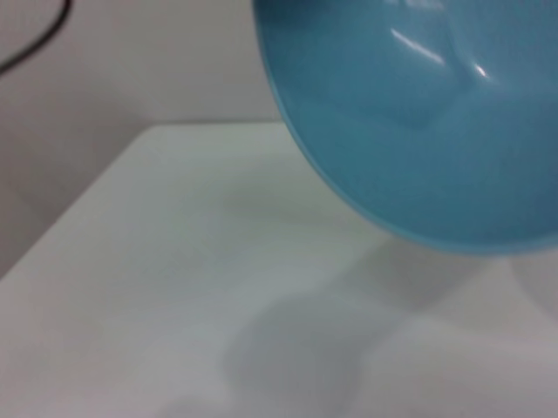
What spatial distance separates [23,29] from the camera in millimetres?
631

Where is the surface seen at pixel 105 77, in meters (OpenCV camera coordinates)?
(-0.216, -0.161, 0.641)

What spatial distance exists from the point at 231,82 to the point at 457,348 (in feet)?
1.167

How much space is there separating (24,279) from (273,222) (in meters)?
0.321

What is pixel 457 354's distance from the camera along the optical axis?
274 mm

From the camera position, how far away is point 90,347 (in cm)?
43.5

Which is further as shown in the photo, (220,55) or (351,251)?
(220,55)

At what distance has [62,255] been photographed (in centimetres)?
58.3

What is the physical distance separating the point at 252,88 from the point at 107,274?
0.229 metres

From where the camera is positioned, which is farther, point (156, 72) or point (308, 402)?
point (156, 72)

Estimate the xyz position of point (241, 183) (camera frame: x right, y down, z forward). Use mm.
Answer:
(-42, -26, 505)

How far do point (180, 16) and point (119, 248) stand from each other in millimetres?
231

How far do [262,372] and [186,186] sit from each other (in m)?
0.276

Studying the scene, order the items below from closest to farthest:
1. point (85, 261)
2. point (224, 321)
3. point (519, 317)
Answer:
point (519, 317) → point (224, 321) → point (85, 261)

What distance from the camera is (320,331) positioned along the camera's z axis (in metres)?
0.329

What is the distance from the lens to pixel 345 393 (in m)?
0.289

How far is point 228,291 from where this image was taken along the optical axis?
0.400 metres

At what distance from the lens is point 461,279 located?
30.6cm

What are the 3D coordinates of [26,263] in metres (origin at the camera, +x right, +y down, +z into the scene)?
(-0.297, 0.061, 0.613)

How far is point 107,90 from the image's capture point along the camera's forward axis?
0.663 m

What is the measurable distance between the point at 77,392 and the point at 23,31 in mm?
447

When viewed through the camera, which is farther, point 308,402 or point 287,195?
point 287,195

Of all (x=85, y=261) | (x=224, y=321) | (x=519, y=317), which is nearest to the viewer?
(x=519, y=317)
